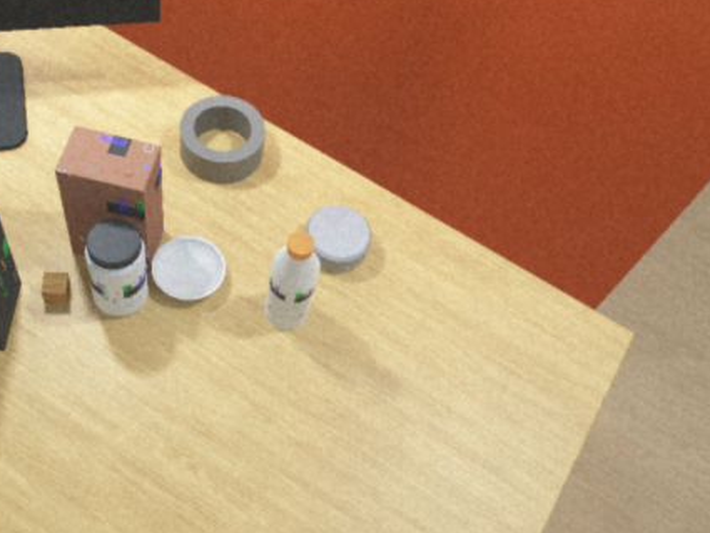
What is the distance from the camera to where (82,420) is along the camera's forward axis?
3.065 feet

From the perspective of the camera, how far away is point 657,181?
1.359 m

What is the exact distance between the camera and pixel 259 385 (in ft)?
3.256

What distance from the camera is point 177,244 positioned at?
105.2 centimetres

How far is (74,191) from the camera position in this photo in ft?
3.013

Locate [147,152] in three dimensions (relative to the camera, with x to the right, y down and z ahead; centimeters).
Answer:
(-22.7, -12.4, 92.3)

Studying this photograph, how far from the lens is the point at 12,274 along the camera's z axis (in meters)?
0.957

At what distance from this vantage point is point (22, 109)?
3.677 feet

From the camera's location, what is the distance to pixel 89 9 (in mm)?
1032

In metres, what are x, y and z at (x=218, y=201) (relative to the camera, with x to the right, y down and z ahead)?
(-0.181, -0.085, 1.112)

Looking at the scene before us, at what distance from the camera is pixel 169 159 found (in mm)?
1133

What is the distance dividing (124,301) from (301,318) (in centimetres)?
20.9

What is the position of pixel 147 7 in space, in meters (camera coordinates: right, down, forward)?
(-0.259, -0.323, 1.053)
